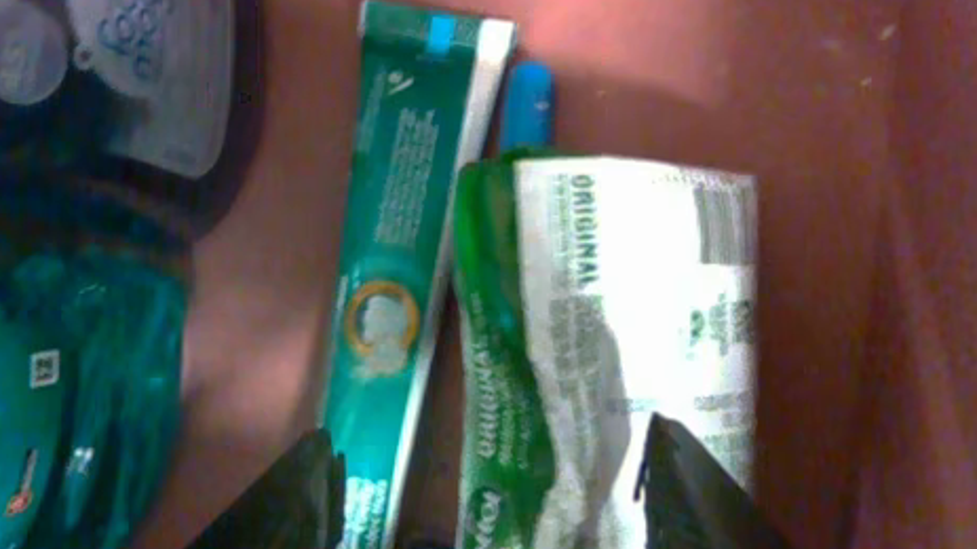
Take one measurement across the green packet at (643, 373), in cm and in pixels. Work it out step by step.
True size ≈ 4.9 cm
Opposite edges: (467, 373), (754, 373)
Size in the image = 754 - 467 = 287 px
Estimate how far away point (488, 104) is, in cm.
15.0
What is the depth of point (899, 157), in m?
0.14
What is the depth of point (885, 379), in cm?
13.2
